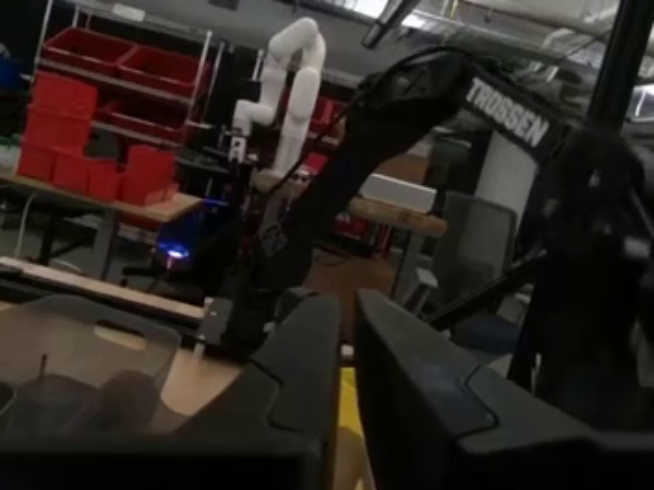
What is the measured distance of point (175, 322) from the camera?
2.714ft

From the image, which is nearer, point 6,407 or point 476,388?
point 476,388

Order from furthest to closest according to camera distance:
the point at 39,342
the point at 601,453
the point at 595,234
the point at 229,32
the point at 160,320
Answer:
the point at 229,32
the point at 160,320
the point at 39,342
the point at 595,234
the point at 601,453

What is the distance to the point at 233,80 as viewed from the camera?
425.3cm

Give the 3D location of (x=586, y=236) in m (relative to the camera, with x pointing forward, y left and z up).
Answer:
(0.413, -0.174, 0.006)

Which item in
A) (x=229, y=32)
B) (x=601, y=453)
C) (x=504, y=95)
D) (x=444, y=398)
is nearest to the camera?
(x=601, y=453)

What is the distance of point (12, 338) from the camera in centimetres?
61.5

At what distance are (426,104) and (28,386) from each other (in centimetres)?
46.1

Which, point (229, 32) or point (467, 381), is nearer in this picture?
point (467, 381)

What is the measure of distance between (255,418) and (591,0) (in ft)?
15.487

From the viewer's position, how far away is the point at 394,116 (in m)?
0.596

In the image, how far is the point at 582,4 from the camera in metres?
4.090

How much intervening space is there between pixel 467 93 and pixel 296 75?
165.1cm

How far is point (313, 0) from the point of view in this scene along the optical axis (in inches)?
187.69

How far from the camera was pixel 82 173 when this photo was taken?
2045 millimetres

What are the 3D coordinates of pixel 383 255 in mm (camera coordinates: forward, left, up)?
(2603, -238, -41)

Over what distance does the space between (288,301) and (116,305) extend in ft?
0.824

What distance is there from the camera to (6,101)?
12.449 ft

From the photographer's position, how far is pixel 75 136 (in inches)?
80.91

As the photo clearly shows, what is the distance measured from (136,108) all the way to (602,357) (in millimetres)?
2858

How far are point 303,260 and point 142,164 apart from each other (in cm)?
161.8

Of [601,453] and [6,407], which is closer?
[601,453]

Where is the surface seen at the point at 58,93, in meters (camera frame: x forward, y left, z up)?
(2.029, 0.939, 0.529)
